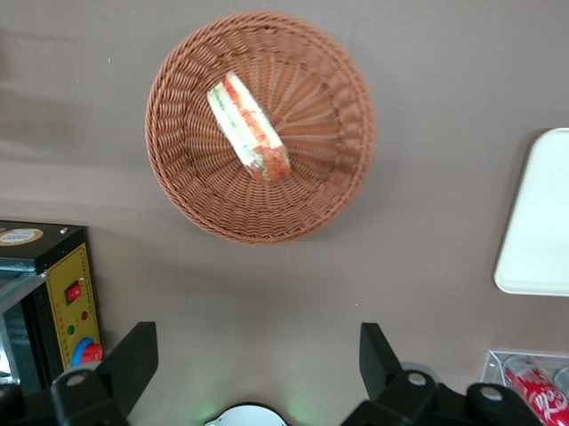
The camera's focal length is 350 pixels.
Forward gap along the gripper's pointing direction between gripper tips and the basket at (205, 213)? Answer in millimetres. 329
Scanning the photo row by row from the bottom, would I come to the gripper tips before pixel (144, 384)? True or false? False
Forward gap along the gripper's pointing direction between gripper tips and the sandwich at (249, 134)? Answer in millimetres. 241
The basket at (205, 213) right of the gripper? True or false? False
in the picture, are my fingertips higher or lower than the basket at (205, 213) Lower
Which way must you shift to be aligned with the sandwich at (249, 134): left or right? left
